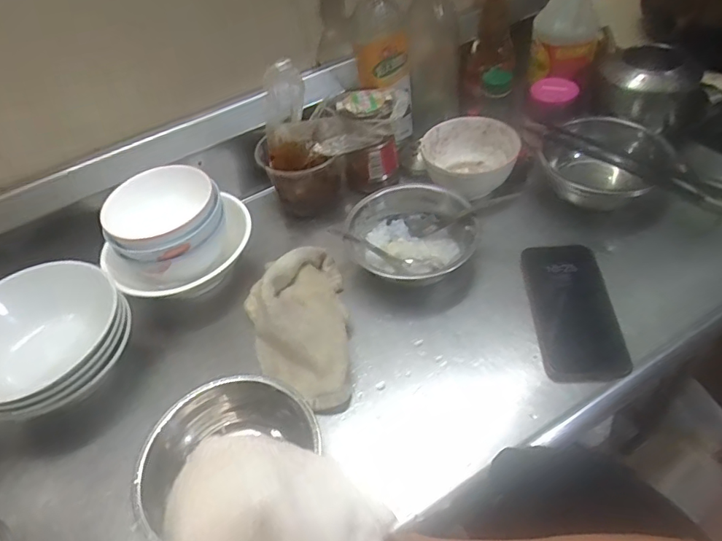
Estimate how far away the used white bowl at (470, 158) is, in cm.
66.5
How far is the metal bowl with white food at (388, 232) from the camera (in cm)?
58.9
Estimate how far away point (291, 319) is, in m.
0.500
